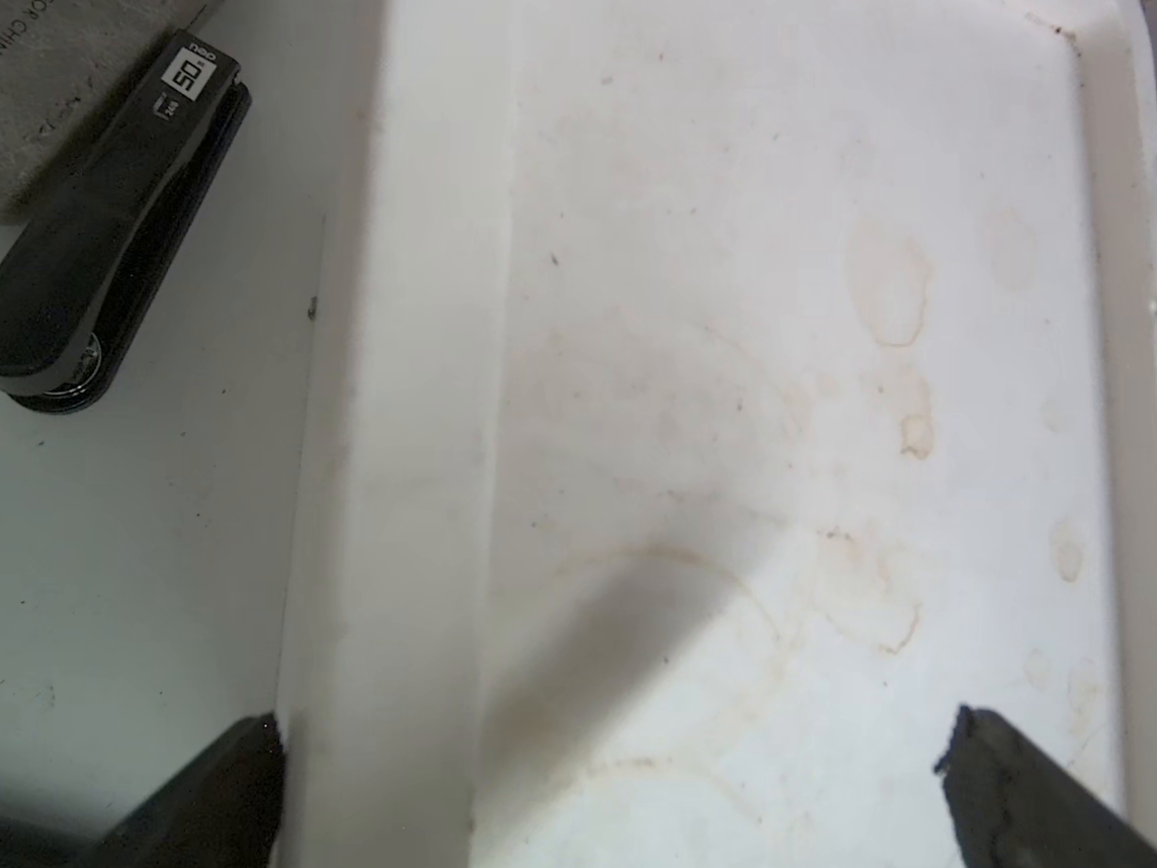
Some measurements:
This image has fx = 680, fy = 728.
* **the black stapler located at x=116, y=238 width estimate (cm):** 5
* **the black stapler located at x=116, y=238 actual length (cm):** 15
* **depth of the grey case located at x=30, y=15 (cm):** 26
